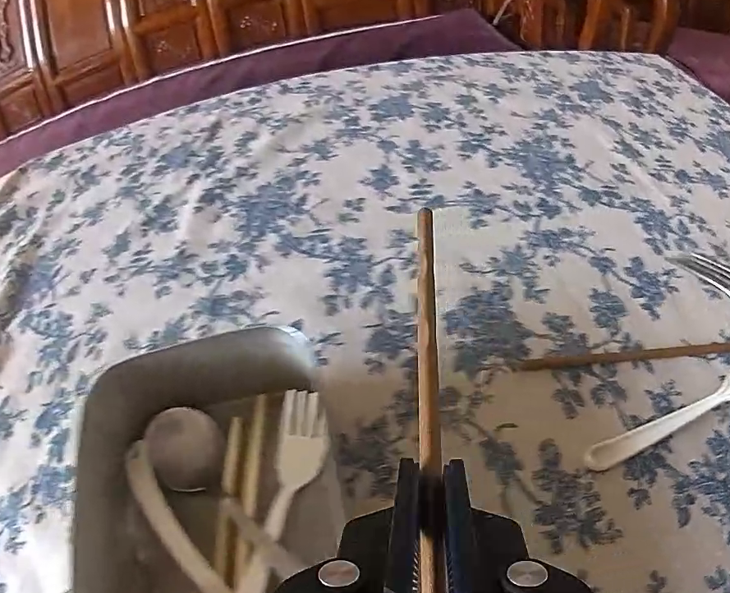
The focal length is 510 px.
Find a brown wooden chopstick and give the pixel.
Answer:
(427,317)

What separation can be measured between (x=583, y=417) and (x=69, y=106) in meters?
1.405

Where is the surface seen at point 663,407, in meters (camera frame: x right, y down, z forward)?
(0.160, 0.058, 0.233)

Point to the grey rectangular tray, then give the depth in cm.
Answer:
[121,383], 23.8 cm

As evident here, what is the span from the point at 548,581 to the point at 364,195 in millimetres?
350

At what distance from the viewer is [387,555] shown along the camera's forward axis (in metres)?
0.082

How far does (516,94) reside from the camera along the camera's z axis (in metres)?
0.505

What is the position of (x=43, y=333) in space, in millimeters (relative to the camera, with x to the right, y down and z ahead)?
(-257, 22, 342)

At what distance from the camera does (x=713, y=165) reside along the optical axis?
0.390m

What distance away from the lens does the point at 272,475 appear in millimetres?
238

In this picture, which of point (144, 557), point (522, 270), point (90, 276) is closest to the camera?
point (144, 557)

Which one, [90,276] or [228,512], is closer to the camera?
[228,512]

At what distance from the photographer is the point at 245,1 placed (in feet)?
3.463

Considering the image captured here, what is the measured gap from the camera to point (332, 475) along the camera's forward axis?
0.776ft

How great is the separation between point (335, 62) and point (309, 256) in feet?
2.389

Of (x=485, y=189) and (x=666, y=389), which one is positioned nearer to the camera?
(x=666, y=389)

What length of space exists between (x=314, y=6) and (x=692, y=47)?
900 mm

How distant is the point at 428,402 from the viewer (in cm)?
14.1

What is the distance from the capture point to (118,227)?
16.64 inches
